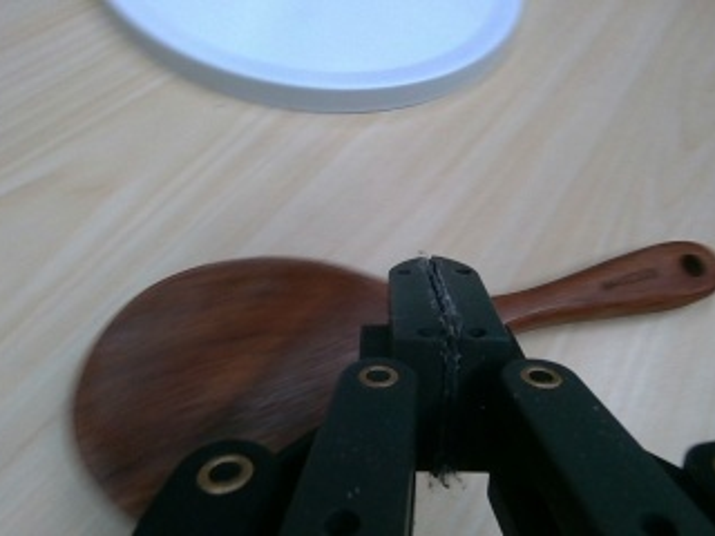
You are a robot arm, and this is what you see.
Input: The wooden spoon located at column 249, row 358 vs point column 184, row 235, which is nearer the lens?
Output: wooden spoon located at column 249, row 358
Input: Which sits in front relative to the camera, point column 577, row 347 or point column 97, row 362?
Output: point column 97, row 362
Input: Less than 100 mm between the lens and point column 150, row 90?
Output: no
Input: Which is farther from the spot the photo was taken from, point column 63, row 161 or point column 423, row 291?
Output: point column 63, row 161
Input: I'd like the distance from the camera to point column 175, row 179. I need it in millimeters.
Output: 177
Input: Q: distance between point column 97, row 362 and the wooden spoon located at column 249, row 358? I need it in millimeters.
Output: 41
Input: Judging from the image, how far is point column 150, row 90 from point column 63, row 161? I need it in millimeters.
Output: 44
